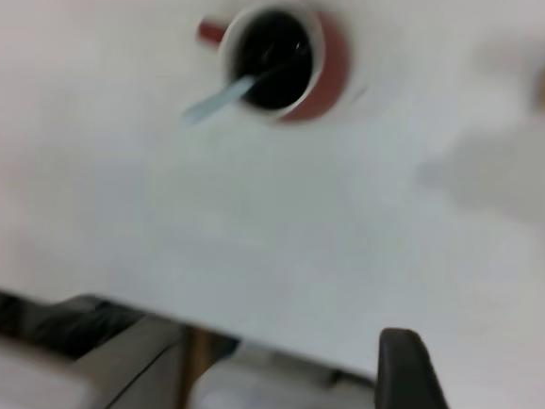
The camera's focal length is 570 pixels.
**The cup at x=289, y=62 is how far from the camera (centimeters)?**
Roughly 45.1cm.

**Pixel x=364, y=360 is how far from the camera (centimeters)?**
Roughly 54.0cm.

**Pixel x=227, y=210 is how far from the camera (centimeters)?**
Roughly 56.7cm.

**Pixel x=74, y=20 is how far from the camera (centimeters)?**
Roughly 59.3cm.

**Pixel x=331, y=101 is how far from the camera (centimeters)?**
Roughly 50.7cm.

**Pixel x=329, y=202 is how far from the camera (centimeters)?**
Roughly 53.0cm.

